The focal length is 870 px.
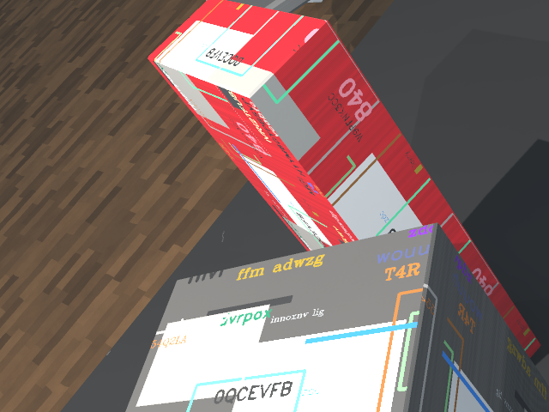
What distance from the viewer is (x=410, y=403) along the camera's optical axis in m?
0.20

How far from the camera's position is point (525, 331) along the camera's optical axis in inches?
15.19

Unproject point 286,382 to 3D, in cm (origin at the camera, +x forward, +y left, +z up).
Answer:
(22.4, -0.3, -4.5)

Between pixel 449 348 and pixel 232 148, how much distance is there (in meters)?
0.17

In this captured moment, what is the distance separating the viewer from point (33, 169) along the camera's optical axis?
2.56 meters

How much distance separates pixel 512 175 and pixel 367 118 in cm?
19.8

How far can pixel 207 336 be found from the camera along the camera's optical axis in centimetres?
25.5

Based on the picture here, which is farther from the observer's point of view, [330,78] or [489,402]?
[330,78]

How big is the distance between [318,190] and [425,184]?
47mm

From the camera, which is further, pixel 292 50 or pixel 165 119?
pixel 165 119

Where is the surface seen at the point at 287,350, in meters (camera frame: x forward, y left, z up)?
(0.232, -0.004, -0.038)

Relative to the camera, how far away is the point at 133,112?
2.43m

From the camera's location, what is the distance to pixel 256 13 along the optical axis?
32.4cm

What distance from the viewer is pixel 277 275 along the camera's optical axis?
25.6cm

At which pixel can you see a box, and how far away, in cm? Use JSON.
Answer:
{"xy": [311, 132], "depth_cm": 29.9}

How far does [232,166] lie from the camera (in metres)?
1.93

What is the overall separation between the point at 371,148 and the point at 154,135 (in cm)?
198.0

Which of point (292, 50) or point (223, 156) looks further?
point (223, 156)
